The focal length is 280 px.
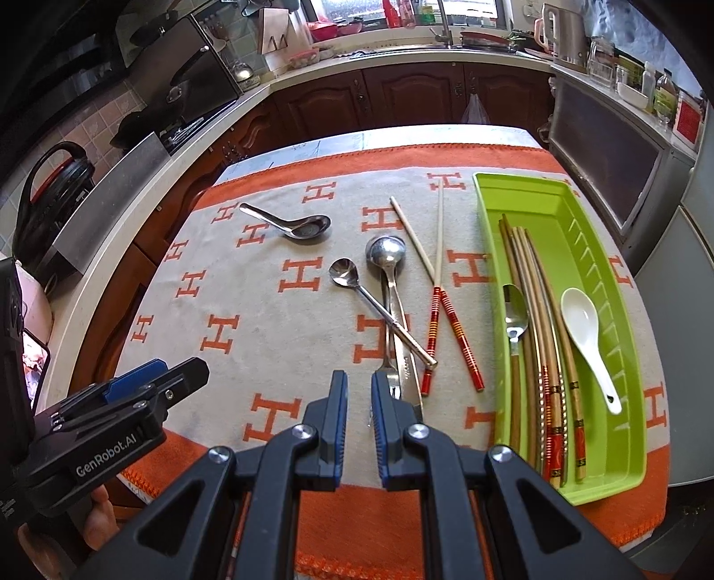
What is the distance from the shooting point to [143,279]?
1.310 ft

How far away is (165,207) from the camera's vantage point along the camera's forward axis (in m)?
0.436

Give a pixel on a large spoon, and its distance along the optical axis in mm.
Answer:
[385,254], 257 mm

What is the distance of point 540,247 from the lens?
23.2cm

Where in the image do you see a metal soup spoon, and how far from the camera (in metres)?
(303,225), 0.317 metres

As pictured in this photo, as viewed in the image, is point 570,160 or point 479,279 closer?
point 479,279

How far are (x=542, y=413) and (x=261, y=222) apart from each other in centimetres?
38.7

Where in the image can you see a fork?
(392, 379)

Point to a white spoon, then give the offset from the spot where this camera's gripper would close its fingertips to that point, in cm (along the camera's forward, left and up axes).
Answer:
(580, 321), offset (4.8, -19.1, 2.5)

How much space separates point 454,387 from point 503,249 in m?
0.147

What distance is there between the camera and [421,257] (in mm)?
255

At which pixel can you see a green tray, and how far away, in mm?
(570, 210), 213 mm

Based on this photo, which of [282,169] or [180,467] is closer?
[180,467]

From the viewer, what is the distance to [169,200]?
0.444 metres

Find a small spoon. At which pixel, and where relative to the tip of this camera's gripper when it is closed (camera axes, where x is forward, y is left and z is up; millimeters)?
(343, 272), offset (130, 15, 69)

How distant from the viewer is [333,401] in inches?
3.74

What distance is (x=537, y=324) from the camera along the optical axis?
187 mm

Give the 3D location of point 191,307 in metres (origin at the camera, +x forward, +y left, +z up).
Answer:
(0.299, 0.211, 0.000)

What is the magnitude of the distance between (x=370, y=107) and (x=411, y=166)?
28.71 inches

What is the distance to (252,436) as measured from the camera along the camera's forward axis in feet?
0.657

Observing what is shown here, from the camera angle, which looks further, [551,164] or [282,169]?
[282,169]

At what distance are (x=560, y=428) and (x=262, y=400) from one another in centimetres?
24.0

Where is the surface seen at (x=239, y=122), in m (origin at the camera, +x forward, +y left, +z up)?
(0.632, 0.359, 0.563)
